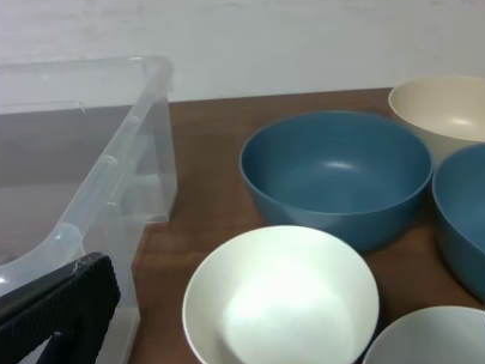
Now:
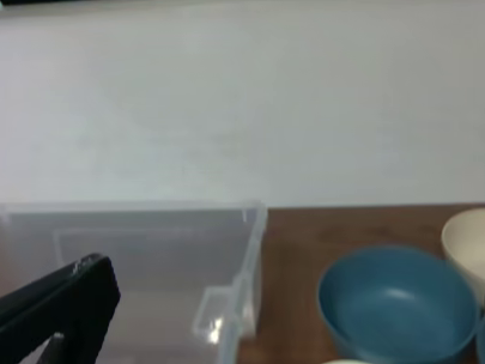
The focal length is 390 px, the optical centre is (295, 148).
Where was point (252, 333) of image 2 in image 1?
[164, 218]
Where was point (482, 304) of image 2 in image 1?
[435, 156]
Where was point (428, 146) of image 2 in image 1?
[370, 14]
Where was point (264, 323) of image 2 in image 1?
[179, 210]
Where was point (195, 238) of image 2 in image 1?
[81, 108]
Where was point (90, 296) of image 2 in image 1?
on the gripper
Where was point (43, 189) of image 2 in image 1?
out of view
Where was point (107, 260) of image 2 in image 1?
on the gripper
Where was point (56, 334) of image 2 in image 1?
on the gripper
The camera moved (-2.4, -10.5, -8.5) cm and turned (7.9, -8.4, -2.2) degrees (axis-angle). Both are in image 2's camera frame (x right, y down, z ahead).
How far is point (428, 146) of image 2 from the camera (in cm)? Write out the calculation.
Match in image 1: (370, 14)
Lens distortion: small
Corrected for the turn = (370, 14) rotated by (-7.9, 8.4, 2.2) degrees = (432, 72)
Disparity in y = 72 − 146 = -74 px
Pixels from centre = 72 − 148 = -76 px
Depth = (focal length × move down − pixels from centre × move ahead) / disparity = (390 × (-10.5) − (-76) × (-8.5)) / (-74) = (-4095 − 646) / (-74) = -4741 / (-74) = 64.1 cm
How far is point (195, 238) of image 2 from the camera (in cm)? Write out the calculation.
Match in image 1: (81, 108)
Lens distortion: small
Corrected for the turn = (81, 108) rotated by (-7.9, 8.4, 2.2) degrees = (152, 156)
Disparity in y = 156 − 238 = -82 px
Pixels from centre = 156 − 148 = 8 px
Depth = (focal length × move down − pixels from centre × move ahead) / disparity = (390 × (-10.5) − 8 × (-8.5)) / (-82) = (-4095 − (-68)) / (-82) = -4027 / (-82) = 49.1 cm
